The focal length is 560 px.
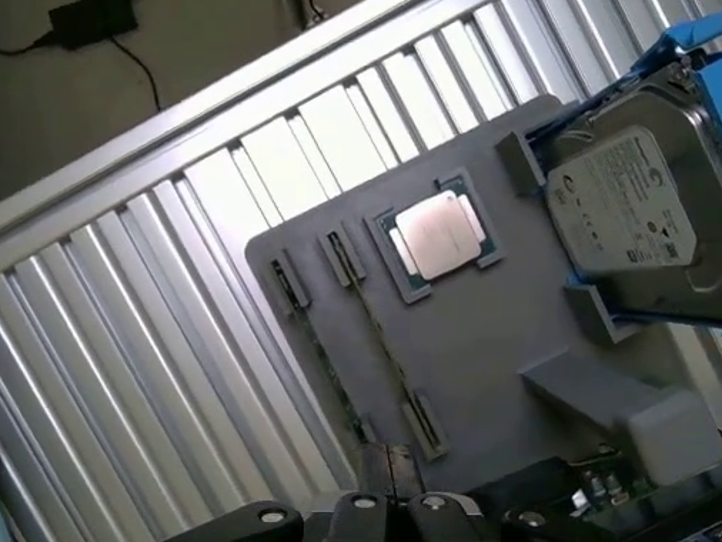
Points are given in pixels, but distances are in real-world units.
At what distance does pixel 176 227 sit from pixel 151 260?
26mm

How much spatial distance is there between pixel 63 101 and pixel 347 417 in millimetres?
1144

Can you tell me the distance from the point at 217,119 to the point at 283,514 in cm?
29.0

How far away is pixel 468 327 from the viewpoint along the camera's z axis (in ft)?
1.105

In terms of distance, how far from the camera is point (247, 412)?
13.41 inches

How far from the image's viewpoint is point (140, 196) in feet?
1.114

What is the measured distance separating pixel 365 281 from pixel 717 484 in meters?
0.252

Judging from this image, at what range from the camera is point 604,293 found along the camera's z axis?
314 millimetres

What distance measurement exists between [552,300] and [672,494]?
0.480ft

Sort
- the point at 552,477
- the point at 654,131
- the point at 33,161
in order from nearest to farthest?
the point at 654,131, the point at 552,477, the point at 33,161

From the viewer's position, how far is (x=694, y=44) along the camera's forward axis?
0.599 ft

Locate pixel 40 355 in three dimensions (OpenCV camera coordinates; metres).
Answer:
(-0.200, 0.053, 0.339)

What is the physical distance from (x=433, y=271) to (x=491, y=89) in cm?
11.8

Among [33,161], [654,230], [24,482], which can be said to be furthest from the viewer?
[33,161]

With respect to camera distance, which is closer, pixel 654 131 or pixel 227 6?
pixel 654 131

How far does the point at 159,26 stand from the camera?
1189 millimetres

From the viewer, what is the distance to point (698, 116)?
193 mm

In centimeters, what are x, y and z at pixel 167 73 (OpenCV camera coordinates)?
(-40.8, -41.6, 118.6)

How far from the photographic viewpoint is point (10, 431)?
1.108ft

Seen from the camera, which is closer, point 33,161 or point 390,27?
point 390,27

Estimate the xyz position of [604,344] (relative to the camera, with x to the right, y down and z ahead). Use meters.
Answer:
(0.145, 0.044, 0.338)

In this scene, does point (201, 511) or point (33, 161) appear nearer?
point (201, 511)

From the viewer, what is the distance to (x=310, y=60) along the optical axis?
34.5 cm
